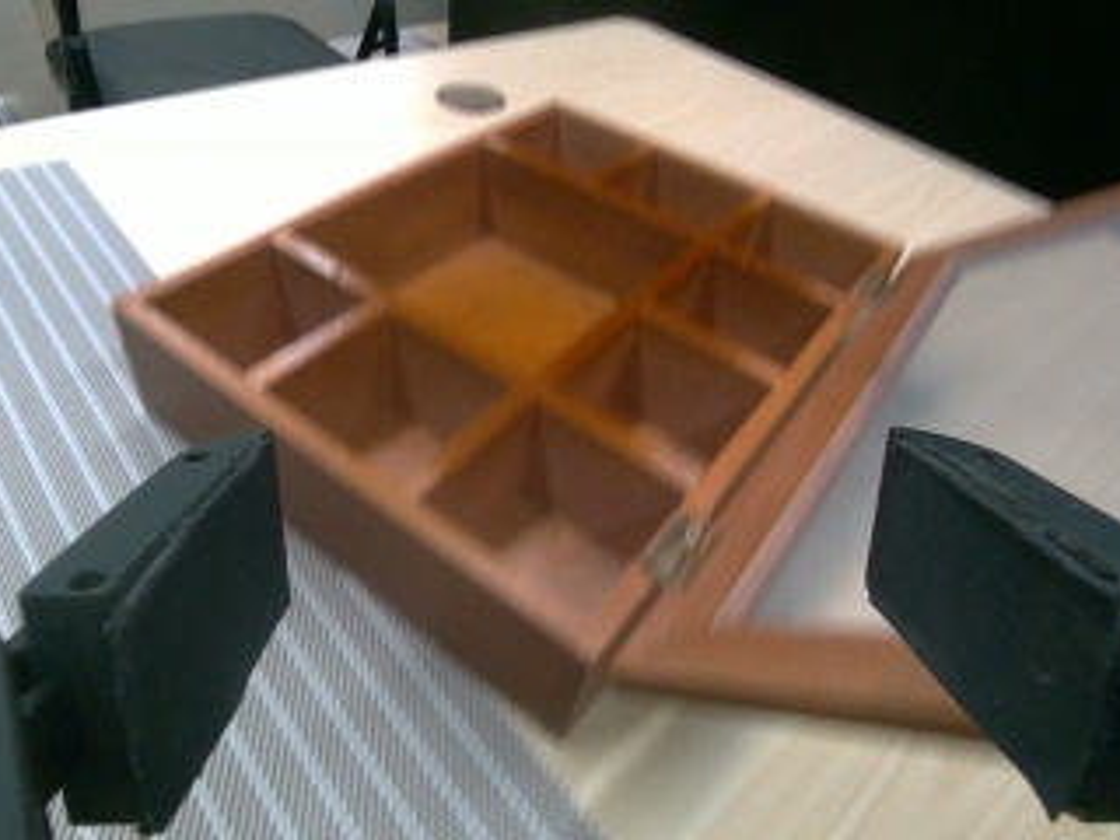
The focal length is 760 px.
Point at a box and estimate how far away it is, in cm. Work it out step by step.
Position in the image: (523, 502)
Edges: (170, 421), (863, 415)
Span in pixels = sqrt((863 - 170)**2 + (421 - 415)**2) = 693 px
Actual span ~ 23.7 cm
Depth = focal length * actual span / span in pixels = 760 * 23.7 / 693 = 26.0 cm
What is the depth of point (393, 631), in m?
0.23
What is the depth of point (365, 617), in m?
0.24
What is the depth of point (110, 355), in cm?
30.7
